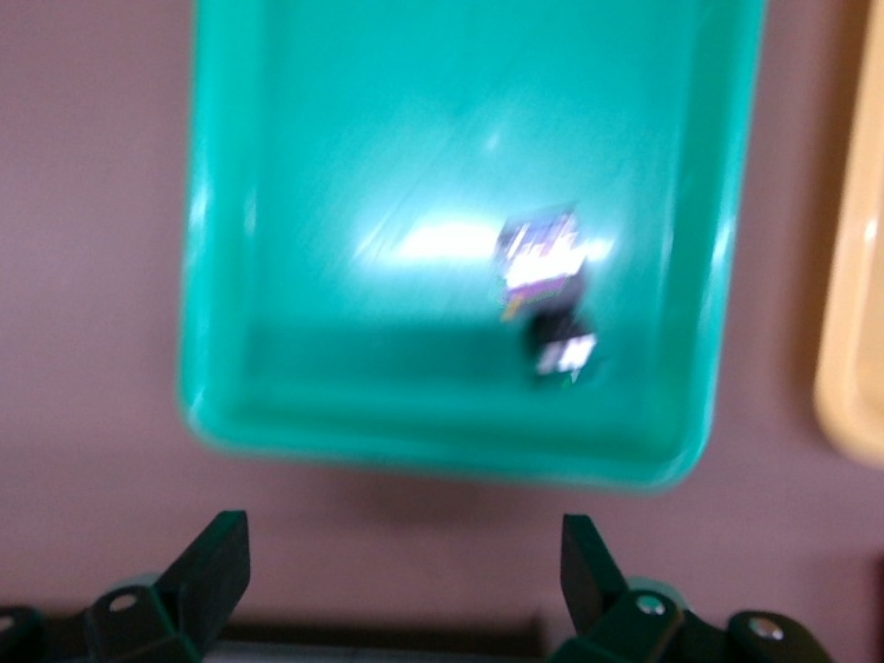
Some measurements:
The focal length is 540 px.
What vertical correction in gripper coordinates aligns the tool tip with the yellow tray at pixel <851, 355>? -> 4.0 cm up
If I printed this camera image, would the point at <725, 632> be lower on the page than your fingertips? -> yes
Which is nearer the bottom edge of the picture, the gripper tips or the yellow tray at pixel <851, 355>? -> the gripper tips
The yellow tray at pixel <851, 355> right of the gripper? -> yes
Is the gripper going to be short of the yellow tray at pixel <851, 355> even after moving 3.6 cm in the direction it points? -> yes
